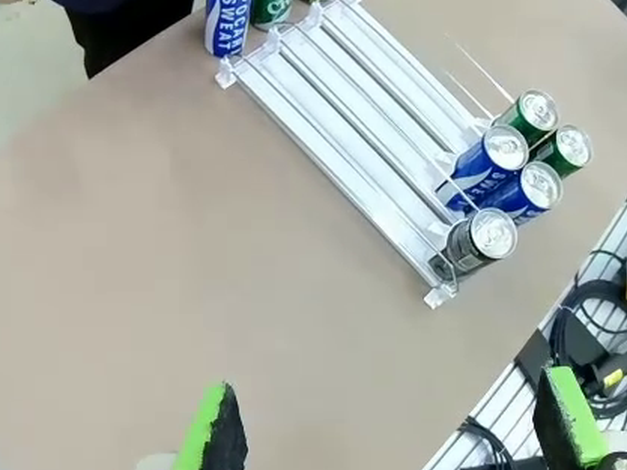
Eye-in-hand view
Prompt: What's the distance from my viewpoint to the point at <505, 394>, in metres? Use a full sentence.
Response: The distance from the camera to the point at <505, 394> is 0.753 metres.

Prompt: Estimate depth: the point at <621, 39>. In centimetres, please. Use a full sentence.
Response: In camera coordinates, the point at <621, 39> has a depth of 83.3 centimetres.

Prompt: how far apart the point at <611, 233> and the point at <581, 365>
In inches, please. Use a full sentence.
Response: The actual distance between the point at <611, 233> and the point at <581, 365> is close to 10.2 inches.

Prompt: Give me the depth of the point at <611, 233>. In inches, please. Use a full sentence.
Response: Looking through the camera, the point at <611, 233> is about 34.6 inches away.

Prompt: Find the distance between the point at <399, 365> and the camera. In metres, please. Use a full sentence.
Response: The distance from the camera to the point at <399, 365> is 0.588 metres.

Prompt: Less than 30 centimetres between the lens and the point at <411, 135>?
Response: no

